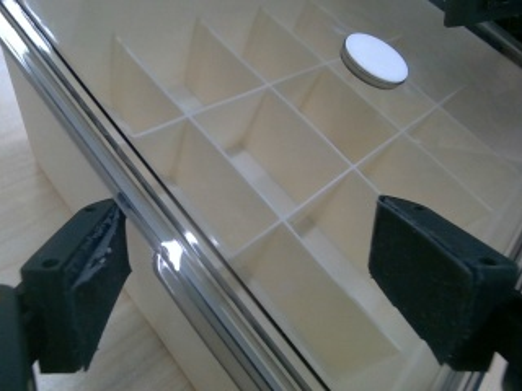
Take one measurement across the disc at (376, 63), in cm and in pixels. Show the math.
True size ≈ 3.4 cm
Opposite edges: (342, 46), (405, 77)
Apparent size = √((405 − 342)² + (77 − 46)²) = 70 px
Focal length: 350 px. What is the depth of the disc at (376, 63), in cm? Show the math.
Depth = focal length × true size / apparent size = 350 × 3.4 / 70 = 17.0 cm
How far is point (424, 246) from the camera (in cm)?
7.5
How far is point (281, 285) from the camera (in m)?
0.156
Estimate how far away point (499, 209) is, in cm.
18.8
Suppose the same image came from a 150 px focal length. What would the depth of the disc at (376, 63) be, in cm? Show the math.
Depth = focal length × true size / apparent size = 150 × 3.4 / 70 = 7.3 cm
